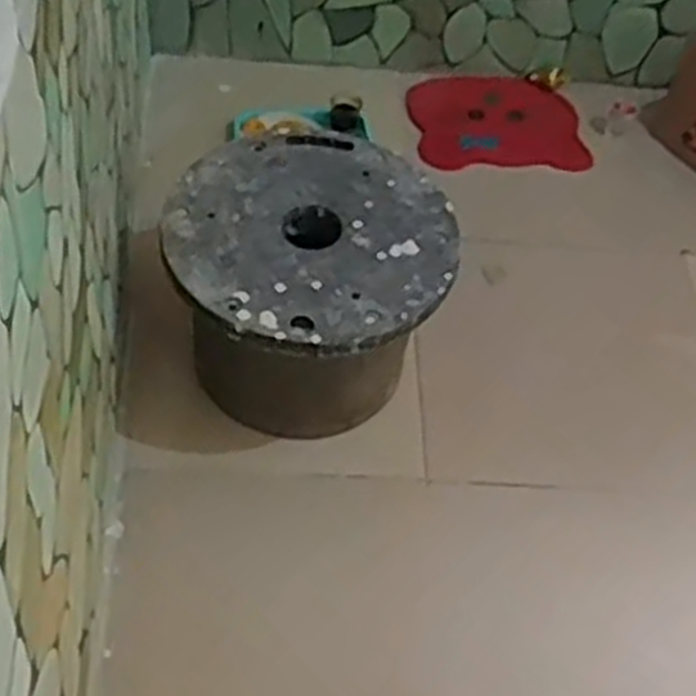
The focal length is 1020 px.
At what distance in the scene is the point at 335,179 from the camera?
5.847 ft

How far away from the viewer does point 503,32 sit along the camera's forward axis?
95.37 inches

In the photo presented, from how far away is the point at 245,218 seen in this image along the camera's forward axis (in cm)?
172.5

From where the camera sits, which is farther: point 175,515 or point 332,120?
point 332,120

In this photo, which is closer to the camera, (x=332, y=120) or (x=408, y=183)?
(x=408, y=183)

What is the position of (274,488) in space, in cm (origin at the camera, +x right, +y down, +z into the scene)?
(-13.2, 24.9, 182.6)

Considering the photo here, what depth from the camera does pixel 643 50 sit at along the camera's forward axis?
2399 millimetres

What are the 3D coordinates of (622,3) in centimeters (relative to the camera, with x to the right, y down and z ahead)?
(64.5, -81.2, 237.2)

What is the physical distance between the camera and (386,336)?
1.563 metres

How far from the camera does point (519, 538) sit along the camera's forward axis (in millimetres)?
1854

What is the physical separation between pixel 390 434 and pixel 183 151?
88.6cm

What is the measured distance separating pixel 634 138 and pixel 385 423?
1.022 m

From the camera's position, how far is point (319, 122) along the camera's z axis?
2309mm

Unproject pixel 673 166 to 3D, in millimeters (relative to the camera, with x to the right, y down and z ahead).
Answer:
(737, -412, 2313)

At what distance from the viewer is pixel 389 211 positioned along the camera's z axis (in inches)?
67.81

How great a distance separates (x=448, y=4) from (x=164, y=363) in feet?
3.737

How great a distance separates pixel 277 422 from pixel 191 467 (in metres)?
0.179

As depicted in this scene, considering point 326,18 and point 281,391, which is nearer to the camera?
point 281,391

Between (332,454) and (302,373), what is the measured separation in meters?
0.154

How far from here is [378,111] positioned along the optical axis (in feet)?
7.801

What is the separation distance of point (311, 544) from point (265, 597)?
0.413ft
